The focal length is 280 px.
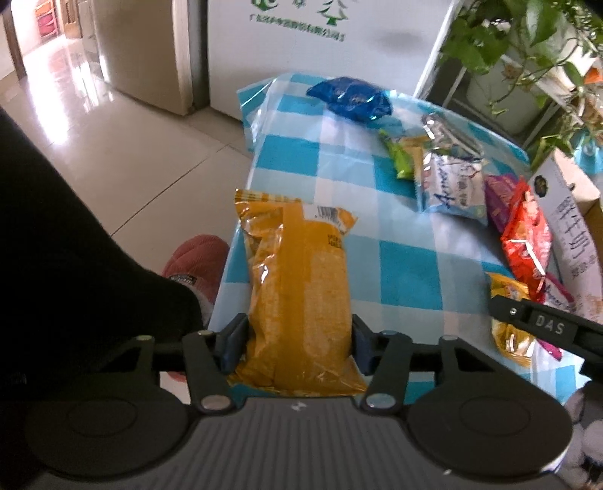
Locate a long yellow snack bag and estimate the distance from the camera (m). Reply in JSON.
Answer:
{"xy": [297, 271], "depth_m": 0.132}

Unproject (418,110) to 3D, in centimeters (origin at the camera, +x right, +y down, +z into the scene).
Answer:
(19.5, -23.3, 38.5)

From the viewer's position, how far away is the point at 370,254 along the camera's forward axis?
0.213 metres

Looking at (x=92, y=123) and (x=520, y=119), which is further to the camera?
(x=92, y=123)

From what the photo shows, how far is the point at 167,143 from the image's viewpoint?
2.147ft

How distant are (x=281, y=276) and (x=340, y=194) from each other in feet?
0.437

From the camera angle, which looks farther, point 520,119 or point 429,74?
point 520,119

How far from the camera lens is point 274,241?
0.463 ft

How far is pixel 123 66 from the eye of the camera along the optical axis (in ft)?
2.144

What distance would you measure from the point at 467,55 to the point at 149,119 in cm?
82.8

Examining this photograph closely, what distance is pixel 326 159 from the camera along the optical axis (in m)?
0.262

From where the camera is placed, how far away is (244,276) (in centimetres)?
19.1

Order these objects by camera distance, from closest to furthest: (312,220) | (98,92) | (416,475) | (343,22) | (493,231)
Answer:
(416,475) → (312,220) → (493,231) → (343,22) → (98,92)

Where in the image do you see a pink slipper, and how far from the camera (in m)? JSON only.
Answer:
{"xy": [195, 259], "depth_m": 0.418}

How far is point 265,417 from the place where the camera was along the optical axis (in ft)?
0.179

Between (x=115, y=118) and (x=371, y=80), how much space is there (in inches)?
31.33

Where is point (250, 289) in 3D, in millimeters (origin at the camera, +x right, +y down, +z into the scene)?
(-32, 24, 185)

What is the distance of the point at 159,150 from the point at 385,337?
0.734 m

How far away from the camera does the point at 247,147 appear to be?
2.203 ft
